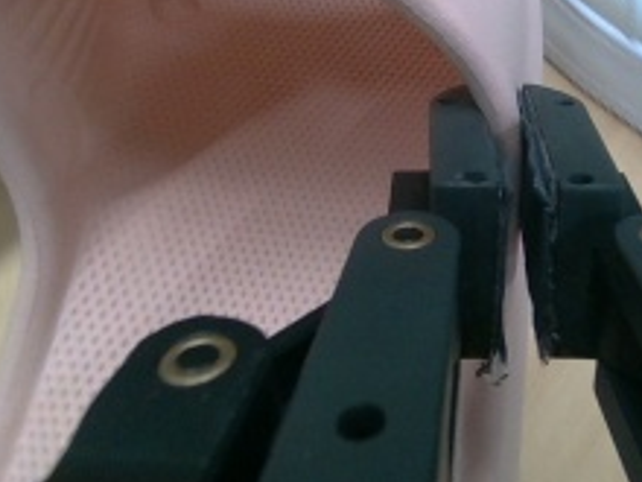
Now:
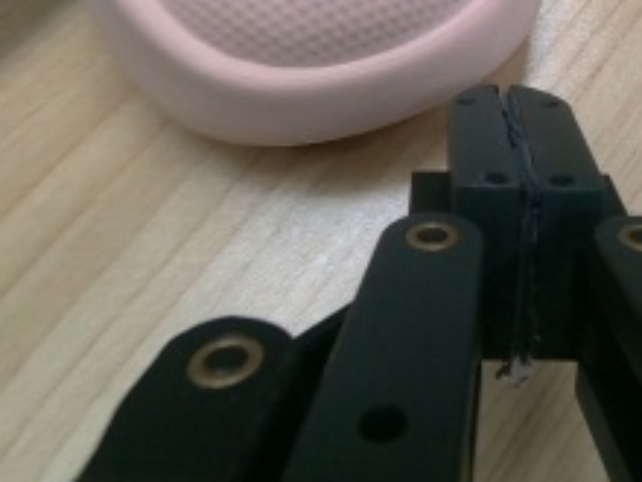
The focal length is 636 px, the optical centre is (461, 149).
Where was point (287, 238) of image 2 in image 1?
hidden
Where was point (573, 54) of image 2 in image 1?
hidden
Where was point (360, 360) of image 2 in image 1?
on the gripper
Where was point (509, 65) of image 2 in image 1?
hidden
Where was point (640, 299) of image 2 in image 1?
on the gripper
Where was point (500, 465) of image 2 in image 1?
out of view
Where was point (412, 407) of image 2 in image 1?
on the gripper
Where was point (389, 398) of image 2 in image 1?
on the gripper
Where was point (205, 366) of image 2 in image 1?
on the gripper
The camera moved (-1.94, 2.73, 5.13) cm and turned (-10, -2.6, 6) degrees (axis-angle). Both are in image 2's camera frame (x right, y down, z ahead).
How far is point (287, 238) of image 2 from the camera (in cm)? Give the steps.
In image 1: hidden, so can't triangulate
Depth ≈ 12.1 cm
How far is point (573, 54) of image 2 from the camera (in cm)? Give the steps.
In image 1: hidden, so can't triangulate
Depth ≈ 13.7 cm
